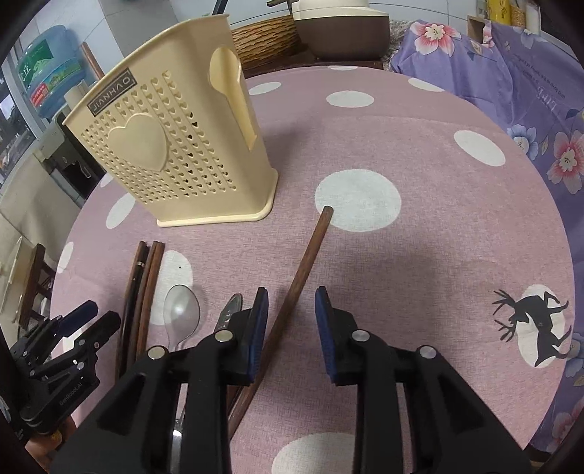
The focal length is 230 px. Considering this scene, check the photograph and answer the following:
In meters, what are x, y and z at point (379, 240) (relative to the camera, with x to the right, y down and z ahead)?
(0.063, 0.002, 0.154)

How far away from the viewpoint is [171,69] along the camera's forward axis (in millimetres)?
77

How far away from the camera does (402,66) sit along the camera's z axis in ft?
1.22

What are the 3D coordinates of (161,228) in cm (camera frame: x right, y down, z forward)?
(-14.1, -0.9, 21.6)

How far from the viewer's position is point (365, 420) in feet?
0.14

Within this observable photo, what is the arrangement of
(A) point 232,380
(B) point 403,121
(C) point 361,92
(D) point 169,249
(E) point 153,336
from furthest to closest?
(C) point 361,92
(B) point 403,121
(D) point 169,249
(E) point 153,336
(A) point 232,380

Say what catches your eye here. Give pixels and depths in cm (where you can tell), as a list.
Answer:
- single brown chopstick (306, 263): 15.4 cm
- purple floral cloth (530, 91)

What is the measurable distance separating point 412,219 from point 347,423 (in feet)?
0.49

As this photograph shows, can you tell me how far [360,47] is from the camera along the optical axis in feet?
1.21

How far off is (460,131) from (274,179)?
0.24 meters

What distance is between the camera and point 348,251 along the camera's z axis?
6.09 inches

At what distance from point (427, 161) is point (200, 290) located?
9.33 inches

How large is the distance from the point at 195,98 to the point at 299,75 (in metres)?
0.40

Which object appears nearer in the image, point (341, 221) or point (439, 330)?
point (439, 330)

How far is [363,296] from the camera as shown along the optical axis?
0.14 metres

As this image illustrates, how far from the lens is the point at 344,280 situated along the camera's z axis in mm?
144

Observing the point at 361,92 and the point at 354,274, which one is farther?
the point at 361,92

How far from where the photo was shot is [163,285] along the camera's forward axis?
0.572ft
